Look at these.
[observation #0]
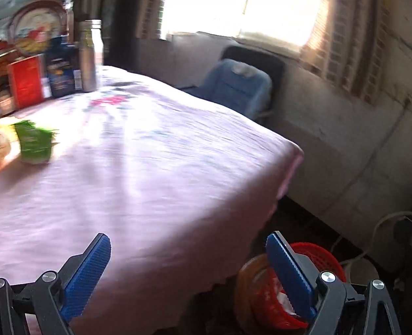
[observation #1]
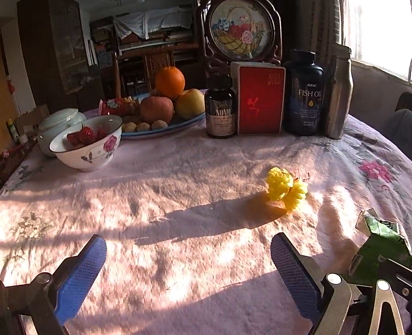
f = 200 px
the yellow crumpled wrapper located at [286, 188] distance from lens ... 220 millimetres
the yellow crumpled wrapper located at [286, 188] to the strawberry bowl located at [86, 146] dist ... 289 millimetres
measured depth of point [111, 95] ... 3228 millimetres
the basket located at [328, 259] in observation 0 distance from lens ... 390 millimetres
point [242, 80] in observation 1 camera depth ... 348 millimetres
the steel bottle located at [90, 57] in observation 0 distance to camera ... 432 millimetres
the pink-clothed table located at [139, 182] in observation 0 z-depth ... 214 millimetres
